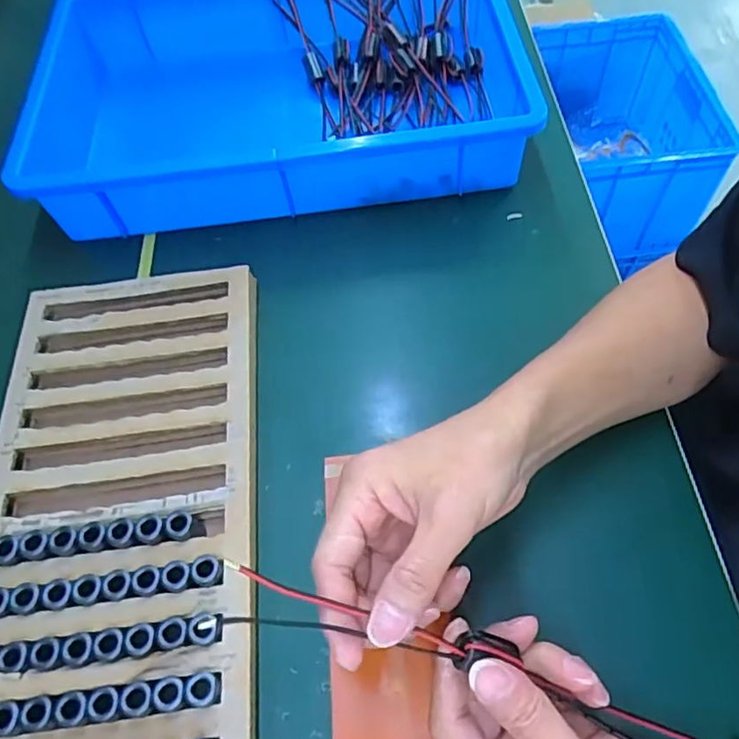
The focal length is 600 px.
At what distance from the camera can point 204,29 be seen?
619 mm

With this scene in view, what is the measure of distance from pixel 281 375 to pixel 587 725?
0.30m

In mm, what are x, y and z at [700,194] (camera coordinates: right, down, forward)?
(563, -297, 996)

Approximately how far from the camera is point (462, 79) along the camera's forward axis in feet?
1.95

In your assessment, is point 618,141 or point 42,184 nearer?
point 42,184

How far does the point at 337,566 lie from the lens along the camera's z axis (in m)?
0.28

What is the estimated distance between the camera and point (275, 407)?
43.5 centimetres

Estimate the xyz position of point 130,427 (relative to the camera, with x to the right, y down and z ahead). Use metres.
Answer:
(-0.164, 0.040, 0.419)

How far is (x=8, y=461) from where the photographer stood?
1.349 feet

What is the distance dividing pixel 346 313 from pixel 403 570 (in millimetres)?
267

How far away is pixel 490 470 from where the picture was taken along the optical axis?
0.29m

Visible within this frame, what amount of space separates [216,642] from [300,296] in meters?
0.27

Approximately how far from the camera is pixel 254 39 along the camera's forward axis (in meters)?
0.62

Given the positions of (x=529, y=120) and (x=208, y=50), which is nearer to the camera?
(x=529, y=120)

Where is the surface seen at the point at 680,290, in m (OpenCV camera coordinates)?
(0.203, -0.051, 0.379)

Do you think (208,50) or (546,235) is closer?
(546,235)

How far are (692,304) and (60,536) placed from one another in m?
0.42

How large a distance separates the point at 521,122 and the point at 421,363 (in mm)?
202

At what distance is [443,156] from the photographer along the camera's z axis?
1.585 ft

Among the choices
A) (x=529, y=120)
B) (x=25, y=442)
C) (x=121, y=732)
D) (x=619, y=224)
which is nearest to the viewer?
(x=121, y=732)

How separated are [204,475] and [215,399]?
5.8cm

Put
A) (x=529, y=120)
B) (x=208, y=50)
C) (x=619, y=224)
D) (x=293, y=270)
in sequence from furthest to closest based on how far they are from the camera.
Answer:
(x=619, y=224), (x=208, y=50), (x=293, y=270), (x=529, y=120)

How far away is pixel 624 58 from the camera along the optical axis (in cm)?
114.7
